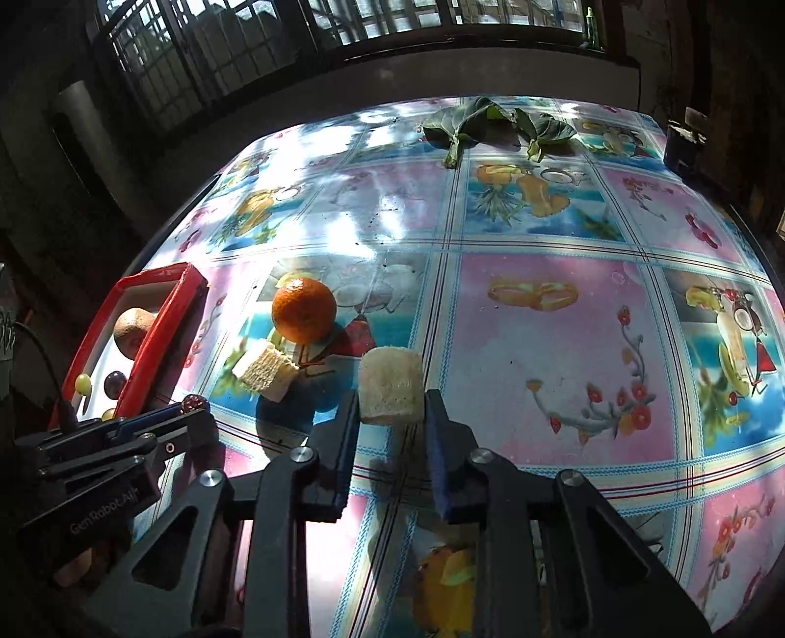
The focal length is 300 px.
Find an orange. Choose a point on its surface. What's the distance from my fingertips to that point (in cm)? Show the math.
Where the fingertips would meet: at (391, 406), depth ≈ 12.9 cm
Orange: at (303, 304), depth ≈ 15.1 cm
Ahead = object depth − fingertip depth = 15.1 − 12.9 = 2.2 cm
Right of the fingertips ≈ -4.5 cm
Down from the fingertips ≈ -4.6 cm
Total distance = √(ahead² + right² + down²) = √(2.2² + (-4.5)² + (-4.6)²) = 6.8 cm
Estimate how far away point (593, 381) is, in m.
0.120
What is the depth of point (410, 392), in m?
0.112
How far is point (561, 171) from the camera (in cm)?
23.0
